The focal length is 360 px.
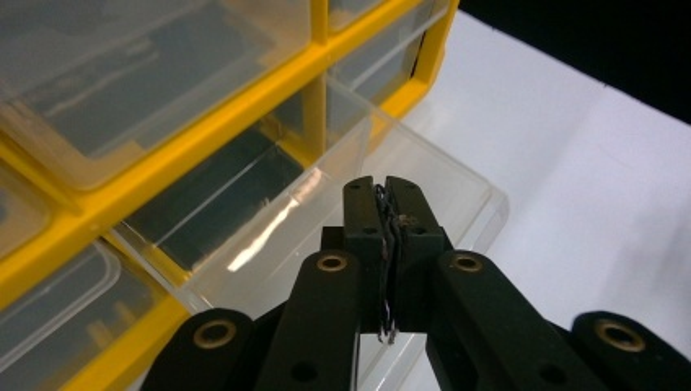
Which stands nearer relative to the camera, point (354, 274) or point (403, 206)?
point (354, 274)

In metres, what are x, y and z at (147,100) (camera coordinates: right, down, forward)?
(-0.066, -0.032, 0.118)

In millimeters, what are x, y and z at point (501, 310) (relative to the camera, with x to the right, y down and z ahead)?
(27, 20, 60)

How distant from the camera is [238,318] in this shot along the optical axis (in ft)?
0.203

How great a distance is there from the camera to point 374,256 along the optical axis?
0.081 m

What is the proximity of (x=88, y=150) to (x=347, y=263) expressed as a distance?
95 mm

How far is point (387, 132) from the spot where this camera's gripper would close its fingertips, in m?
0.075

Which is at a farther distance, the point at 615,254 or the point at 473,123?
the point at 473,123

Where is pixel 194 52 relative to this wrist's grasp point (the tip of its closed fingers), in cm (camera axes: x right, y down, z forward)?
(-6.1, -5.7, 0.8)

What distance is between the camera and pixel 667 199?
28.4 cm

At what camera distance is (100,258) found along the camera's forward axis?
12.6 cm

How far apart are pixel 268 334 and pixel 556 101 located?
359mm

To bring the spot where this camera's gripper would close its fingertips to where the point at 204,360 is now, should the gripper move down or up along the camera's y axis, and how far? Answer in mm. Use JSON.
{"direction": "down", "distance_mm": 18}

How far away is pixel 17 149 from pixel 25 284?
4.7 cm

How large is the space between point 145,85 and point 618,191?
1.099 ft

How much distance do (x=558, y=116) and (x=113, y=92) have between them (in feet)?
1.128

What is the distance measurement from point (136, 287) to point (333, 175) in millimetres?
111

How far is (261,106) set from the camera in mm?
155

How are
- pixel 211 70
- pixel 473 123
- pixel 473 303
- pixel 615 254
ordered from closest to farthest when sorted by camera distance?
pixel 473 303
pixel 211 70
pixel 615 254
pixel 473 123

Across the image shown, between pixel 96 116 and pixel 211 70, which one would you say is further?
pixel 211 70

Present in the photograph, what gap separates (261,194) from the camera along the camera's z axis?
0.234 m

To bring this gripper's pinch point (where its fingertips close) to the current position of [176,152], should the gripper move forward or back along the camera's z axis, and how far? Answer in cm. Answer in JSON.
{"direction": "forward", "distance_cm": 2.1}

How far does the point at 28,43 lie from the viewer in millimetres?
84

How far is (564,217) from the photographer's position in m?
0.269

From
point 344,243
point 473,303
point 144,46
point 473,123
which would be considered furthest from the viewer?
point 473,123

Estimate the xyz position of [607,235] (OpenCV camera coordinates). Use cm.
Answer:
(19.7, 3.0, 26.4)

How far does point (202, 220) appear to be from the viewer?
0.727 ft
